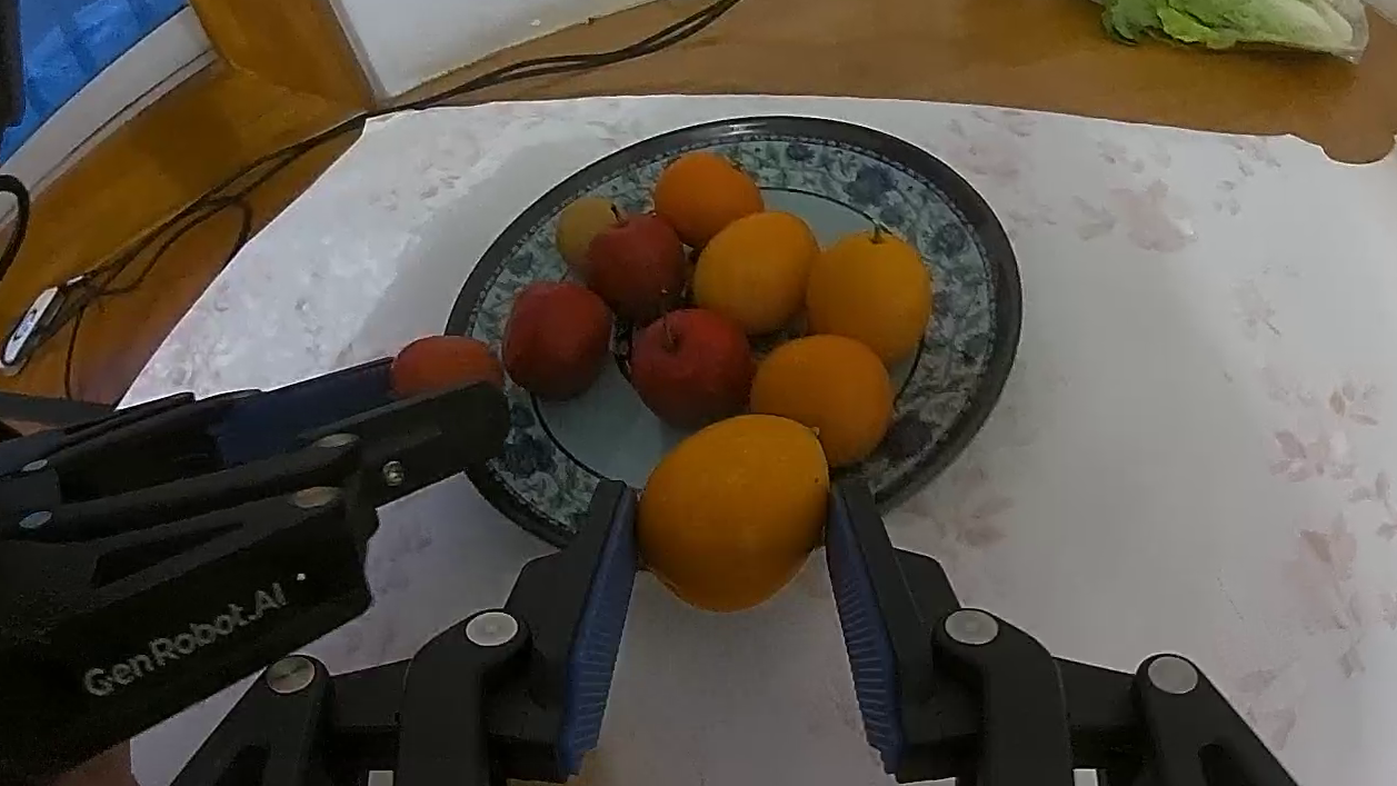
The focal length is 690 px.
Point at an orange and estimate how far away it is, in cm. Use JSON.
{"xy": [731, 511], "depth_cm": 10.9}
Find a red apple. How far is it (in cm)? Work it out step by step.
Location: (694, 356)
Edge pixels: (634, 386), (750, 348)
Apparent span = √((750 - 634)² + (386 - 348)²) = 122 px
Physical span ≈ 3.0 cm
Depth = focal length × physical span / apparent span = 690 × 3.0 / 122 = 17.0 cm
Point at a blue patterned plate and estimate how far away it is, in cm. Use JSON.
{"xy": [842, 176], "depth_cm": 23.7}
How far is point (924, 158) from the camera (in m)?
0.22
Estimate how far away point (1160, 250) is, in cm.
19.7
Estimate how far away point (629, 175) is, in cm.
25.4
